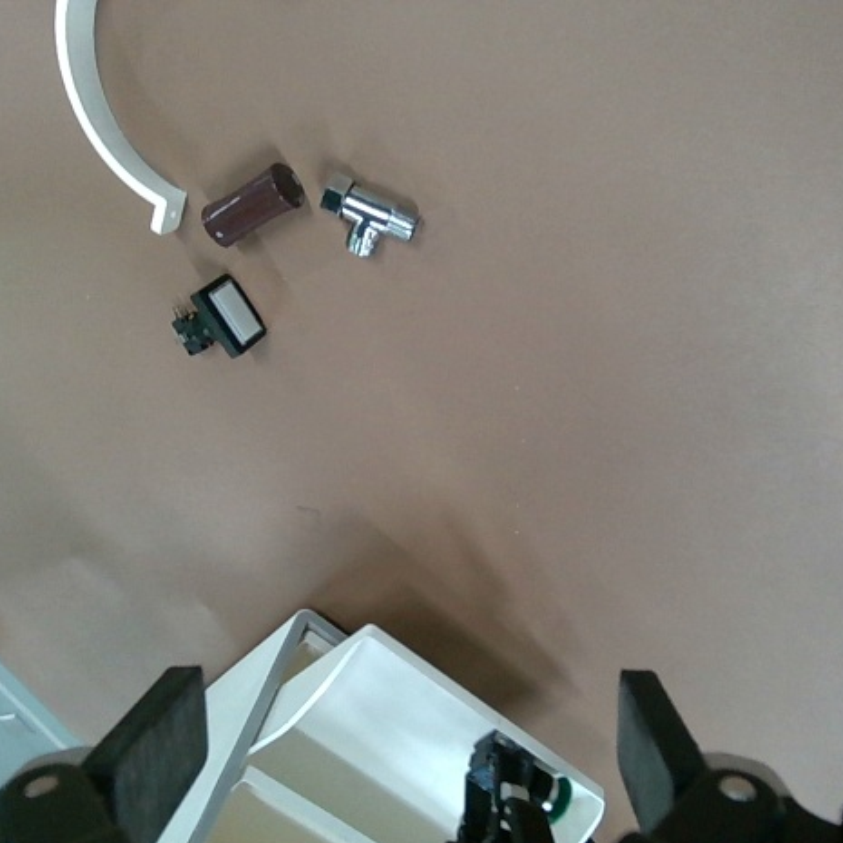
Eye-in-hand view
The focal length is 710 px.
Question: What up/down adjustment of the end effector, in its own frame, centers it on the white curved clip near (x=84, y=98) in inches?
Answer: Approximately 10 inches up.

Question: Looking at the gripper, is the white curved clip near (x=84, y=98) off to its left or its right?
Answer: Easy: left.

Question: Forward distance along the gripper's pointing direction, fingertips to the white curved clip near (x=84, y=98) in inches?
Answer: Approximately 11 inches.

